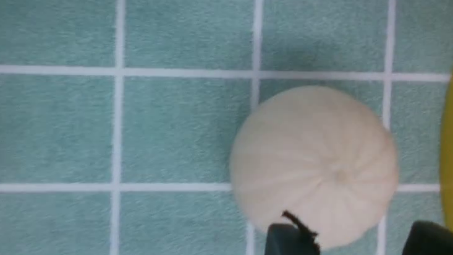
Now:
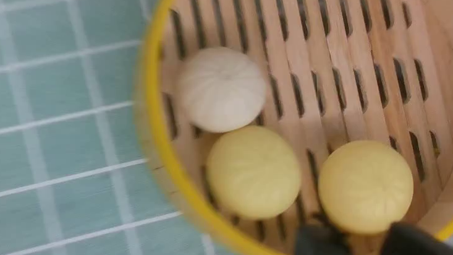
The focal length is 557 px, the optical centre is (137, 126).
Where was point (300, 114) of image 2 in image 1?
out of view
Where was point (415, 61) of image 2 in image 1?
out of view
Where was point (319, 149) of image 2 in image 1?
out of view
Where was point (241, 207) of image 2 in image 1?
out of view
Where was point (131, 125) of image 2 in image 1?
[439, 114]
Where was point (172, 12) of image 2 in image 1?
out of view
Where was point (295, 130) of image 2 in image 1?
out of view
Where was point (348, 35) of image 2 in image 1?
out of view
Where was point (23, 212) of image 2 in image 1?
[216, 221]
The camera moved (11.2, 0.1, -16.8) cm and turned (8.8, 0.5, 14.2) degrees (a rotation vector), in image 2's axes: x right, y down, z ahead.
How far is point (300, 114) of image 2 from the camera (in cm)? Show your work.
In image 1: out of view, so can't triangulate
Estimated depth ≈ 36.0 cm
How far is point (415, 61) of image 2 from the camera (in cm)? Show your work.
In image 1: out of view, so can't triangulate
Estimated depth ≈ 37.0 cm
